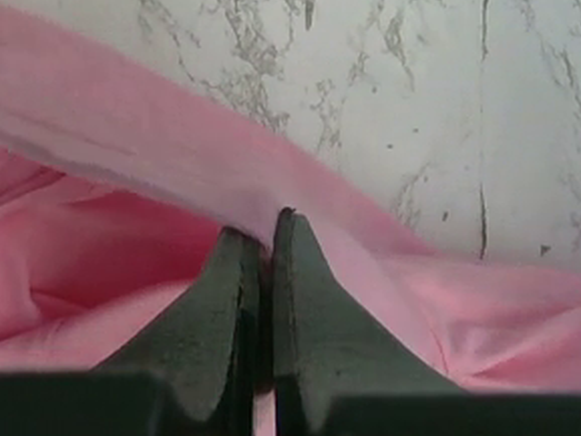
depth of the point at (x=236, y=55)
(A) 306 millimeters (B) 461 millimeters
B
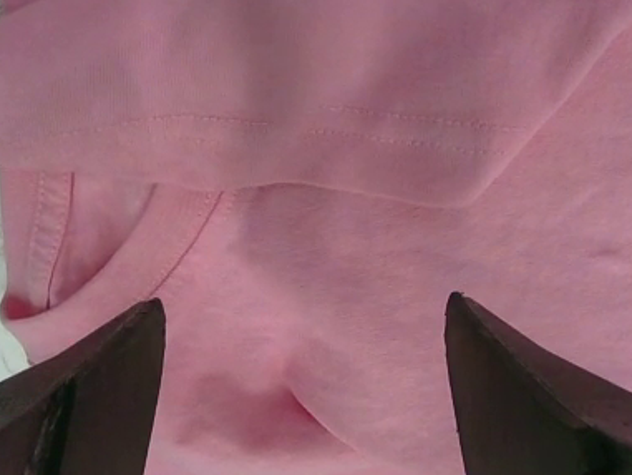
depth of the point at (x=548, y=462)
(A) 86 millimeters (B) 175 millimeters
A
